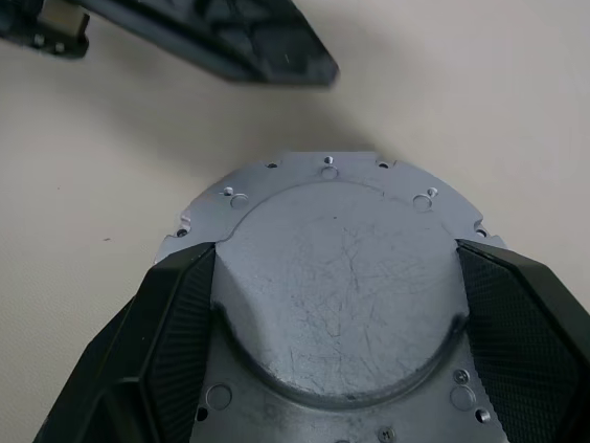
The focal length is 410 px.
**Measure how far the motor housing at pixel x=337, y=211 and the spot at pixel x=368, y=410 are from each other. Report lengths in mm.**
45 mm.

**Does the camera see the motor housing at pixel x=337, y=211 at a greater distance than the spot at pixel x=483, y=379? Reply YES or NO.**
YES.

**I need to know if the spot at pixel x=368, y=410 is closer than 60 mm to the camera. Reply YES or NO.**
NO.

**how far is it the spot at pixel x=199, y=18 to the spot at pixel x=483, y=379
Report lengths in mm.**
97 mm.

